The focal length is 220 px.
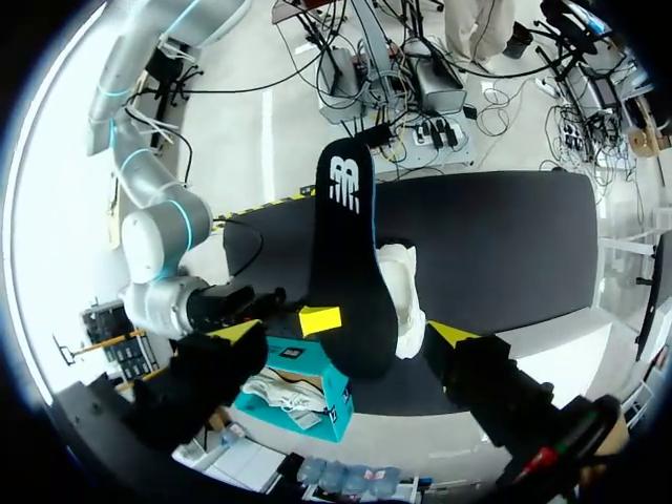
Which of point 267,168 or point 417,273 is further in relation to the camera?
point 267,168

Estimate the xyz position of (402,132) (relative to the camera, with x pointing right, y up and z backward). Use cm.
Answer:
(33.7, 62.3, -105.6)

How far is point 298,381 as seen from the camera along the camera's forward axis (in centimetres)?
63.4

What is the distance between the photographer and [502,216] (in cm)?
41.5

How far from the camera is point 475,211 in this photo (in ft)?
1.435

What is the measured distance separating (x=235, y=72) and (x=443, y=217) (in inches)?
98.63

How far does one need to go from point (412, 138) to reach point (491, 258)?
0.868m

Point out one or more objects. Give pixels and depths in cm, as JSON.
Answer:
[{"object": "insole", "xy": [351, 264], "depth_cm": 20.6}]

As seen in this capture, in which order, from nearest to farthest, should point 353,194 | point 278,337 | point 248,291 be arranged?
point 353,194
point 248,291
point 278,337

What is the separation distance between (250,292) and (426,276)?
1.289 feet

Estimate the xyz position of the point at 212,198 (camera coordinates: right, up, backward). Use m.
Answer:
(-1.168, 0.443, -1.748)

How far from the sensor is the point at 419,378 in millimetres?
516

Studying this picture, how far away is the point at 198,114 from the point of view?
5.891 feet

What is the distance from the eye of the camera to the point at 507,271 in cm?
41.9

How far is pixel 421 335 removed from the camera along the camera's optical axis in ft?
1.503

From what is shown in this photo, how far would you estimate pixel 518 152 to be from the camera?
3.029 feet

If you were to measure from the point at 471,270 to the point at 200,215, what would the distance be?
57.1 centimetres

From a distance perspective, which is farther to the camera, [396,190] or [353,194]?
[396,190]
